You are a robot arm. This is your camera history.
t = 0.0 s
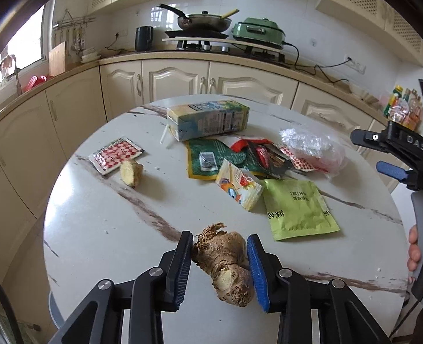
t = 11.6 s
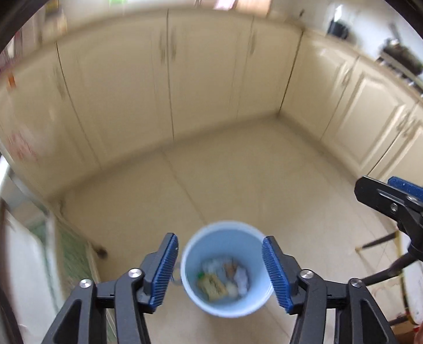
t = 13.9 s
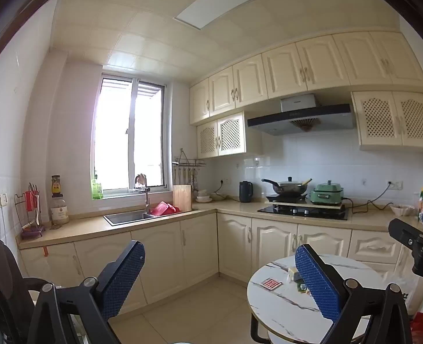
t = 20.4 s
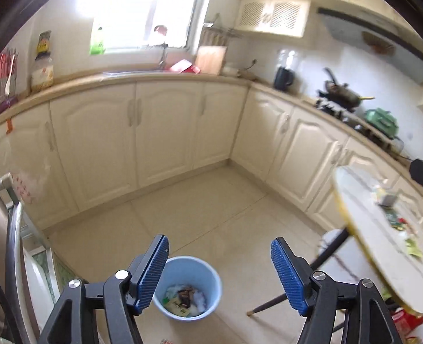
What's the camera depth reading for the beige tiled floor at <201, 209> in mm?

1377

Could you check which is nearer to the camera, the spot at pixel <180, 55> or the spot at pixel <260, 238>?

spot at pixel <260, 238>

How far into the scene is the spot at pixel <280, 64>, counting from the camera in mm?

1634

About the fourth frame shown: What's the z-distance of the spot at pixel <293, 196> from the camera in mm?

1337

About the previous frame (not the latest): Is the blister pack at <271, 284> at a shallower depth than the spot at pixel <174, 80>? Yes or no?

Yes.

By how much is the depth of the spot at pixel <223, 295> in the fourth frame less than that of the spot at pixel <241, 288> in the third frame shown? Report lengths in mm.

749

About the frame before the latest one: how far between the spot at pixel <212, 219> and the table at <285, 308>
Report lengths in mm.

1387

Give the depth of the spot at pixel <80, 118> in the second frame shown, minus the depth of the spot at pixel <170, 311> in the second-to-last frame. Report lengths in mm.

-586

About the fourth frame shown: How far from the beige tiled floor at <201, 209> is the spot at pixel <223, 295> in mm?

675

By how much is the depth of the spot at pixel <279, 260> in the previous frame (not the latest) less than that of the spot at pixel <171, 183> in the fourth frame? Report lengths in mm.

697

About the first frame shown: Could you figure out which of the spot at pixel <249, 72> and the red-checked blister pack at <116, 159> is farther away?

spot at pixel <249, 72>

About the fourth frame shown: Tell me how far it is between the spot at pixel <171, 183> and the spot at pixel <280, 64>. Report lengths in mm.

1672

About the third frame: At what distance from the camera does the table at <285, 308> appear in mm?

413

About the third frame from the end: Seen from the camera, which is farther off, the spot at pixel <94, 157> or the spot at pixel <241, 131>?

spot at pixel <241, 131>

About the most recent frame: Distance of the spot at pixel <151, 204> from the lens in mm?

1323

